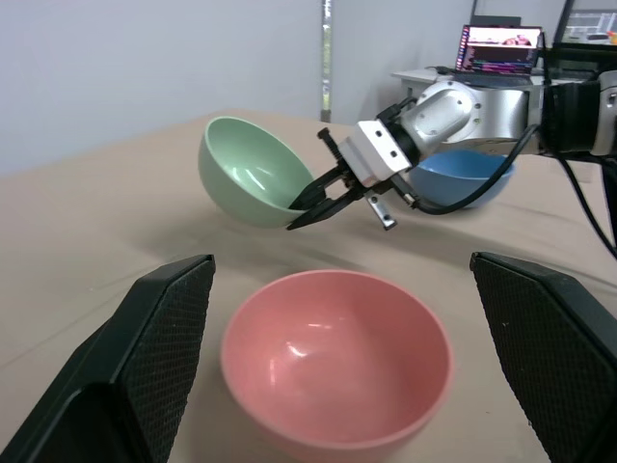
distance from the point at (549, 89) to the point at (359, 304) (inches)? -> 9.1
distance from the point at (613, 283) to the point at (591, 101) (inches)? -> 6.9
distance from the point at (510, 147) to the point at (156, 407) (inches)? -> 13.8
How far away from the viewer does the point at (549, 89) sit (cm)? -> 30.2
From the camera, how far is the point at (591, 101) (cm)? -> 28.9
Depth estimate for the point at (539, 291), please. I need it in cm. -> 7.3
